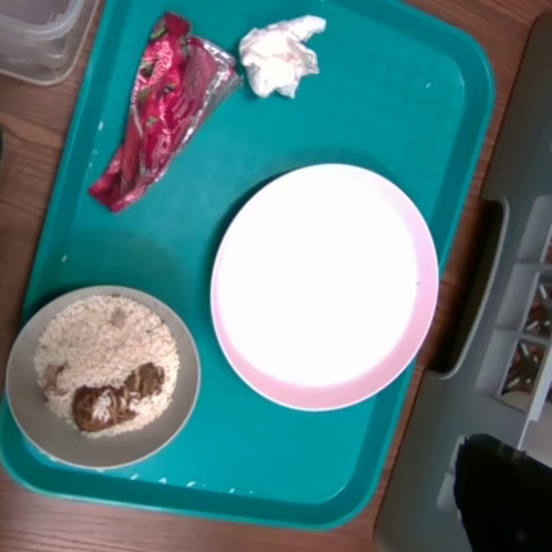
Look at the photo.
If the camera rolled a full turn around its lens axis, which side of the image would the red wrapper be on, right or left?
left

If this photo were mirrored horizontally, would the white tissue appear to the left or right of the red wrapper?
left

